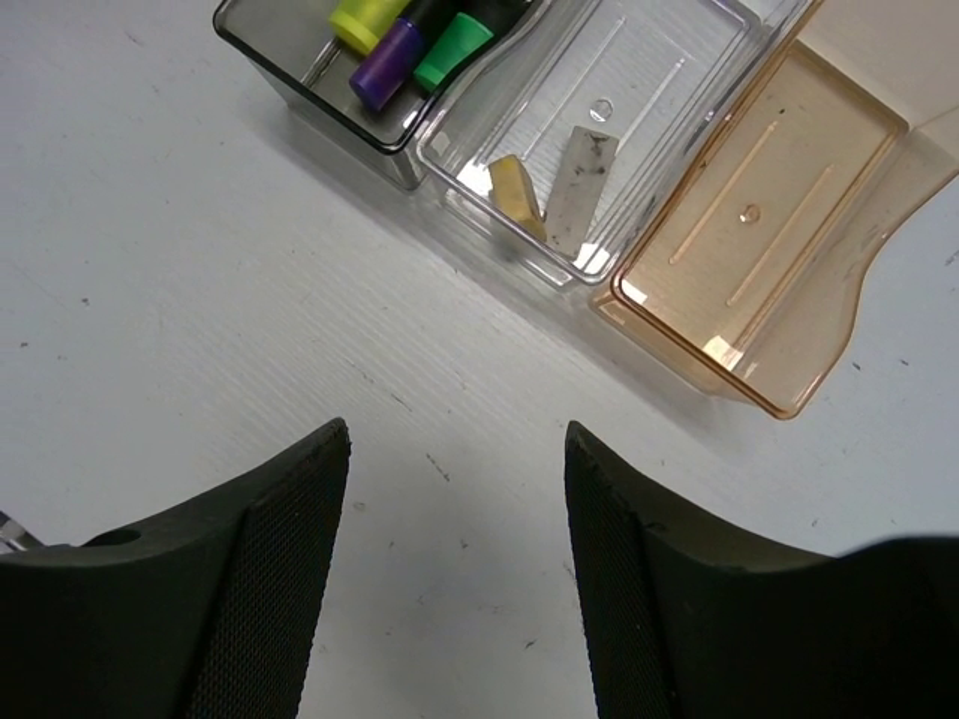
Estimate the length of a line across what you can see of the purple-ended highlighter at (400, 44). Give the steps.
Real span ≈ 1.7 cm
Edges: (386, 33), (420, 60)
Apparent span = √((420 − 386)² + (60 − 33)²) = 43 px
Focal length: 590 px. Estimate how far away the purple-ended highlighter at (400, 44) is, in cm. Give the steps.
Distance = focal length × real span ÷ apparent span = 590 × 1.7 ÷ 43 = 23.3 cm
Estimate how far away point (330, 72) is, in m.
0.262
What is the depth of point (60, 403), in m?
0.267
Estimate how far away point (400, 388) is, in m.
0.266
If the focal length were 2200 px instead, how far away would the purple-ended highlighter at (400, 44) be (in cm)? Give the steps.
Distance = focal length × real span ÷ apparent span = 2200 × 1.7 ÷ 43 = 87.0 cm
